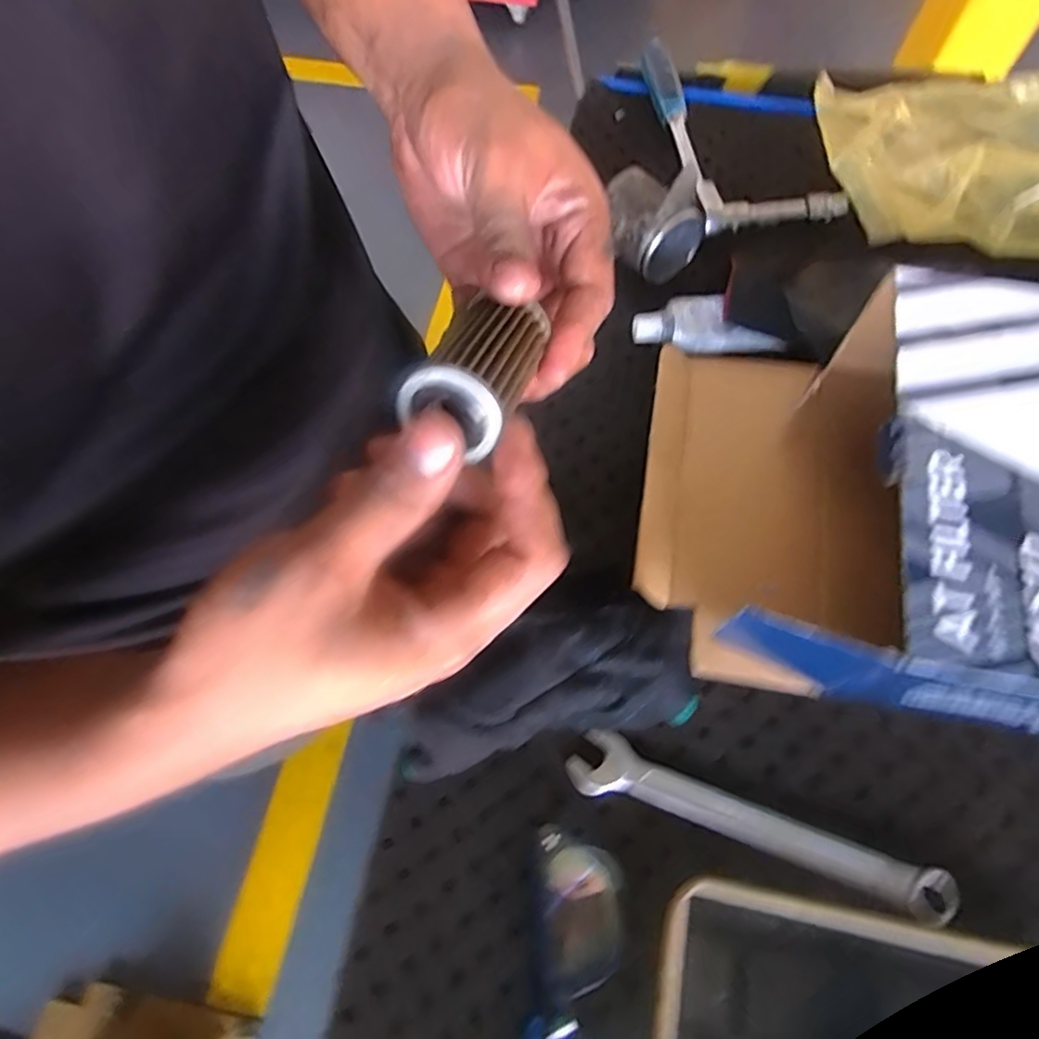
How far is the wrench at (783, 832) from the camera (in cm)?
28.8
